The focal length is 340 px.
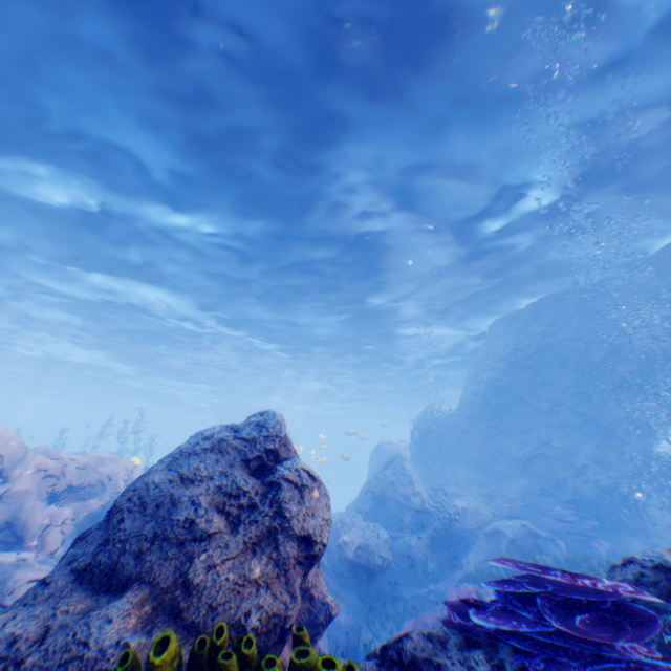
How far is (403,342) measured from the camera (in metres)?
23.4

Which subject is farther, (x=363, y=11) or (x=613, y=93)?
(x=613, y=93)

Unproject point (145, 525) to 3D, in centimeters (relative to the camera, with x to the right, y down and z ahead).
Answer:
(-165, 165, 291)

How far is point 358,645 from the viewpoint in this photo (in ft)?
29.7

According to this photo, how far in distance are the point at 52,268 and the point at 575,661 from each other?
21.7 metres

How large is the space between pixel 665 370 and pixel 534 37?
1304 centimetres

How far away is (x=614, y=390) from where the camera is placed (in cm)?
1446

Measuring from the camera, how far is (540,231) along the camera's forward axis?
12492 millimetres

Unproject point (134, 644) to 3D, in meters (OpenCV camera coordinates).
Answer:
(-1.35, 2.07, 2.25)

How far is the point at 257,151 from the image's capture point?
989 centimetres

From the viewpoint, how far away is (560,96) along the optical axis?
8.13m

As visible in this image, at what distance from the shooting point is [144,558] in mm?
2734

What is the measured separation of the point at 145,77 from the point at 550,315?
1815cm

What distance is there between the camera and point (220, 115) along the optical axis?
8.95 meters

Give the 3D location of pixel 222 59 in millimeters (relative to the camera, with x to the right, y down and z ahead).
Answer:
(-2588, -6343, 7703)

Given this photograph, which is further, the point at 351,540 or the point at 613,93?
the point at 351,540

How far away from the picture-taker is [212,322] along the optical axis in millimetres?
21656

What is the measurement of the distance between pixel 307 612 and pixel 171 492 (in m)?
2.09

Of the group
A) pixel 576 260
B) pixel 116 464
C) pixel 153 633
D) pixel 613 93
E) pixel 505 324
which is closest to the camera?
pixel 153 633

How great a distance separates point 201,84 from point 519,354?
1716 centimetres

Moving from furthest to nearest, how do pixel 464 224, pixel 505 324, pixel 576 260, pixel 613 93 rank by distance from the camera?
1. pixel 505 324
2. pixel 576 260
3. pixel 464 224
4. pixel 613 93

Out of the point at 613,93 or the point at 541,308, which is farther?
the point at 541,308

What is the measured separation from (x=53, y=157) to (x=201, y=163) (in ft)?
15.2
